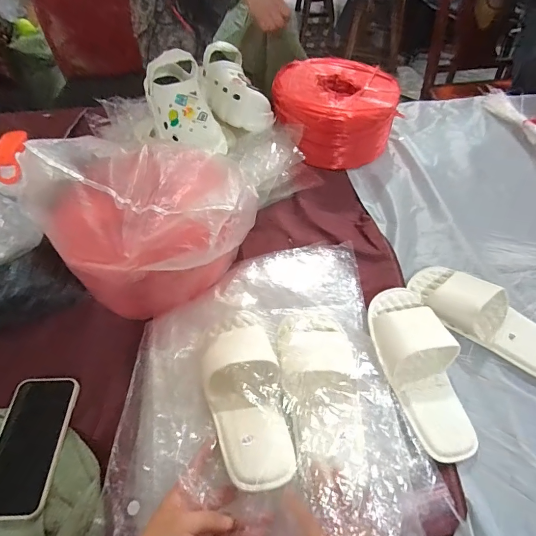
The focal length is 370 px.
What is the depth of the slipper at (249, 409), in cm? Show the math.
Opposite edges: (233, 327), (262, 492)
Physical span across the line of sight ≈ 20.2 cm
Apparent span = √((262 - 233)² + (492 - 327)²) = 168 px
Distance = focal length · physical span / apparent span = 370 · 20.2 / 168 = 44.5 cm
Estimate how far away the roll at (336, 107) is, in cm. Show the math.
Opposite edges: (276, 114), (400, 114)
Physical span across the line of sight ≈ 28.6 cm
Apparent span = 400 - 276 = 124 px
Distance = focal length · physical span / apparent span = 370 · 28.6 / 124 = 85.3 cm
